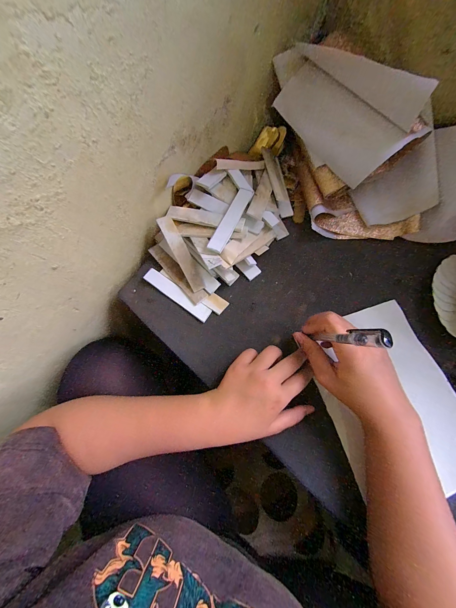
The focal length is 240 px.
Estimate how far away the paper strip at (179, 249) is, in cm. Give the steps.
Edges: (161, 217), (200, 291)
Real size ≈ 11.2 cm
Size in pixels = sqrt((200 - 161)^2 + (291 - 217)^2) = 84 px
Distance = focal length * real size / size in pixels = 240 * 11.2 / 84 = 32.0 cm
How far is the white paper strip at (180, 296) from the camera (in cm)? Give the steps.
Edges: (147, 272), (208, 318)
Real size ≈ 10.6 cm
Size in pixels = sqrt((208 - 147)^2 + (318 - 272)^2) = 76 px
Distance = focal length * real size / size in pixels = 240 * 10.6 / 76 = 33.5 cm
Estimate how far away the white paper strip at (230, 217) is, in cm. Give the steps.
Edges: (248, 190), (213, 251)
Real size ≈ 9.2 cm
Size in pixels = sqrt((248 - 213)^2 + (251 - 190)^2) = 70 px
Distance = focal length * real size / size in pixels = 240 * 9.2 / 70 = 31.5 cm
